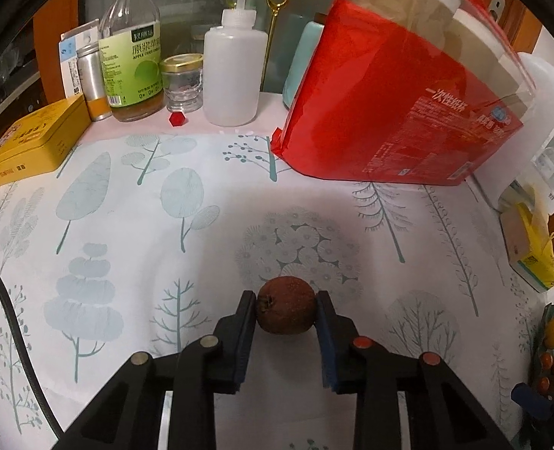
which is deeper the spot at pixel [175, 60] or the spot at pixel [168, 337]
Reply in plain English.
Answer:
The spot at pixel [175, 60] lies farther out.
is the camera less than 8 centimeters away from the spot at pixel [213, 295]
(Y/N)
Answer:
N
What's the z-distance of the spot at pixel [434, 179] from the camera? Reply in plain English.
Answer:
Depth: 22.9 centimeters.
Tell me the distance from the camera to the spot at pixel [301, 364]. Reply in plain English.
Answer:
I'd say 11.7 centimeters.
In terms of distance to the camera, which is greater: the spot at pixel [153, 217] or the spot at pixel [120, 327]? Reply in plain English.
Answer:
Probably the spot at pixel [153, 217].
